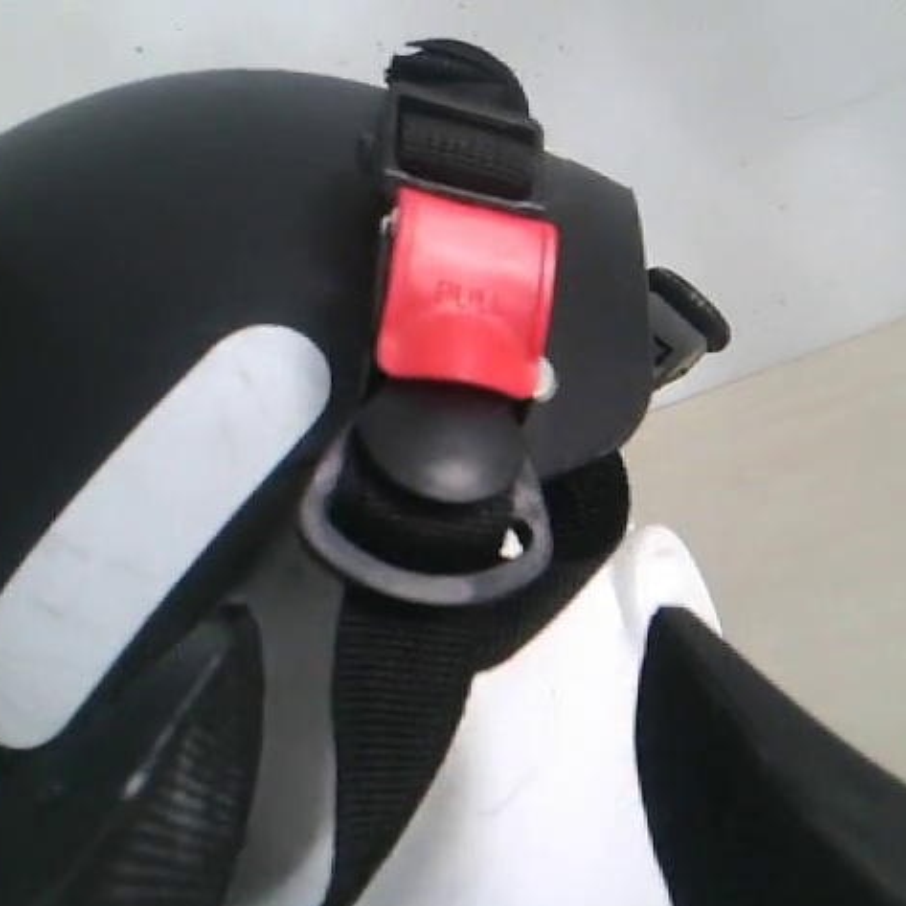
Edge to edge, how wide is the red buckle, in cm? No need to be exact. Answer in a sentence.
To grasp the red buckle, the gripper must open about 2 cm.

What's the camera depth reading for the red buckle, in cm? No need to be exact. Answer in a sentence.
From the viewpoint of this photo, the red buckle is 12 cm away.

